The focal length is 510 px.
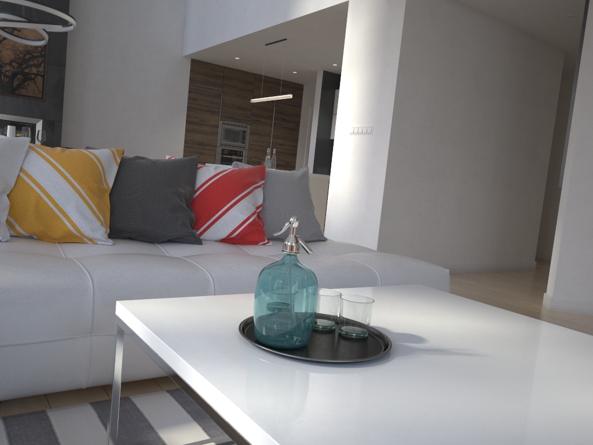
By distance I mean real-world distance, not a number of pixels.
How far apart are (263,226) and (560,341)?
160cm

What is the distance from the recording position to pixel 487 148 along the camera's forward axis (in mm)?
5164

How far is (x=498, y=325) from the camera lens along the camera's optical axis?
4.55 ft

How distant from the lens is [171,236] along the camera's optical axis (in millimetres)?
2291

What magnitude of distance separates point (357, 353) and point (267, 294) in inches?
8.7

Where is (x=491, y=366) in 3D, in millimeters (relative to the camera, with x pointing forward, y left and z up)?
(1049, -399, -294)

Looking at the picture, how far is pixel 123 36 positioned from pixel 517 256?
6.22 meters

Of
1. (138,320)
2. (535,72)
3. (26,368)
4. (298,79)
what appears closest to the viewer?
(138,320)

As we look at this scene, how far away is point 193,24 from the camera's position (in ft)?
25.7

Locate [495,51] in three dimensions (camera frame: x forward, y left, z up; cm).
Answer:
(504, -195, 167)

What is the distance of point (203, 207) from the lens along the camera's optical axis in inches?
97.6

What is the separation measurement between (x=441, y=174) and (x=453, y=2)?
1545 millimetres

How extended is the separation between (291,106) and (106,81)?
331 cm

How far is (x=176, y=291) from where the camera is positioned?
5.72 ft

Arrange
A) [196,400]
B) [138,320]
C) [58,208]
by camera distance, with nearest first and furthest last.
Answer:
1. [196,400]
2. [138,320]
3. [58,208]

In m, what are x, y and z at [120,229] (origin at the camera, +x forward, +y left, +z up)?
(2.24, 0.77, -0.03)

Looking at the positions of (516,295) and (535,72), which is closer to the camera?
(516,295)

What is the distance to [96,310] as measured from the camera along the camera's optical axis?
1591mm

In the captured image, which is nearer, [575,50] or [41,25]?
[41,25]

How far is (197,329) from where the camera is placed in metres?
1.09

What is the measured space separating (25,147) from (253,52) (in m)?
5.69

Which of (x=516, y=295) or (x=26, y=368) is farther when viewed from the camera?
(x=516, y=295)

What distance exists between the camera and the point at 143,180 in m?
2.31
